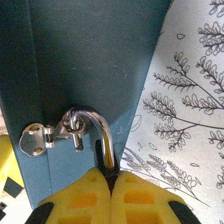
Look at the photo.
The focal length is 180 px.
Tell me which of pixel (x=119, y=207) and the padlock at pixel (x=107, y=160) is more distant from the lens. The padlock at pixel (x=107, y=160) is further.
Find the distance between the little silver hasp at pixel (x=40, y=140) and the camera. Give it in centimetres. Depth: 9.1 centimetres.
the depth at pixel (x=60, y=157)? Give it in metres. Roughly 0.109 metres from the viewpoint.
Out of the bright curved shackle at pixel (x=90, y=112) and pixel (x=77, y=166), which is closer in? The bright curved shackle at pixel (x=90, y=112), it seems.
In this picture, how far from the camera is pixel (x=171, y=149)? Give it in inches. Approximately 4.0 inches.
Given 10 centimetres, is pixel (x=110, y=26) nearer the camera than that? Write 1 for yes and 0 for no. 1
